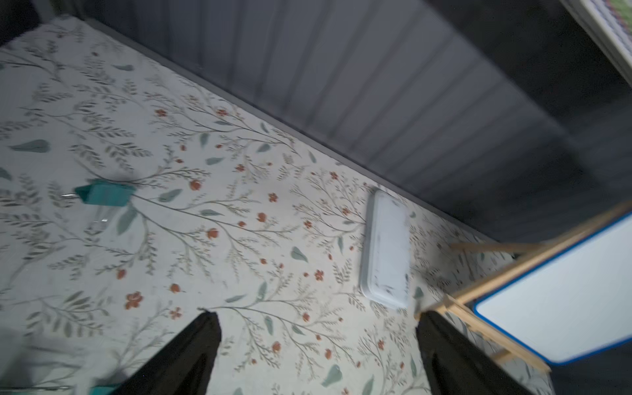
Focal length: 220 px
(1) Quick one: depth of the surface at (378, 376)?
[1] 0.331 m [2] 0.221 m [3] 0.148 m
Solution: [1] 0.331 m
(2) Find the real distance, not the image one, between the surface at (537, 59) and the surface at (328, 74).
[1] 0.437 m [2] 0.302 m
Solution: [2] 0.302 m
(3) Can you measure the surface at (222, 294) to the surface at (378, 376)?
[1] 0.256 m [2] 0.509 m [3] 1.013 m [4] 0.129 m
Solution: [1] 0.256 m
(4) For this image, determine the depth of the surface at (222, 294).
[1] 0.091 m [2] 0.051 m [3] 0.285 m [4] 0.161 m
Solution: [3] 0.285 m
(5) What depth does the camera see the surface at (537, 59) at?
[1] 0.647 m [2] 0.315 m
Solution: [2] 0.315 m
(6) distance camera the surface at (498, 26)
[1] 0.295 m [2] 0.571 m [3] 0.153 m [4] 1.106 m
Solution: [1] 0.295 m
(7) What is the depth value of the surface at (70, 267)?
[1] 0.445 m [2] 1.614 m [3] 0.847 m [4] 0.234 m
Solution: [4] 0.234 m
